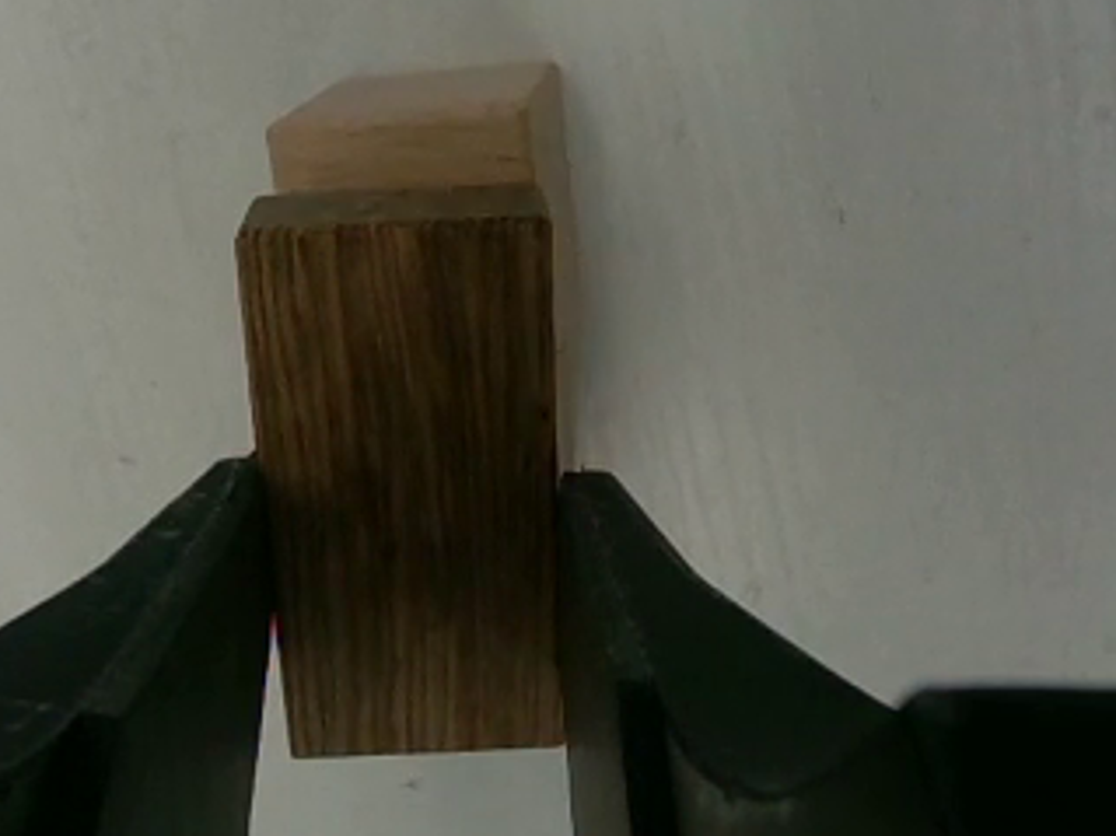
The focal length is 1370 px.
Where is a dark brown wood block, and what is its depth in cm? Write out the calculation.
Position in the image: (407, 445)
Edge pixels: (393, 194), (414, 750)
Span in the image = sqrt((414 - 393)^2 + (750 - 194)^2) = 556 px
Real span ≈ 5.8 cm
Distance from the camera = focal length * real span / span in the image = 1370 * 5.8 / 556 = 14.3 cm
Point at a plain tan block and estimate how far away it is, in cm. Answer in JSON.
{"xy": [428, 131], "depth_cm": 14.4}
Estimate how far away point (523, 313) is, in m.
0.13
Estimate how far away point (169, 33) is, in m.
0.18
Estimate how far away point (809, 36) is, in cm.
16.4
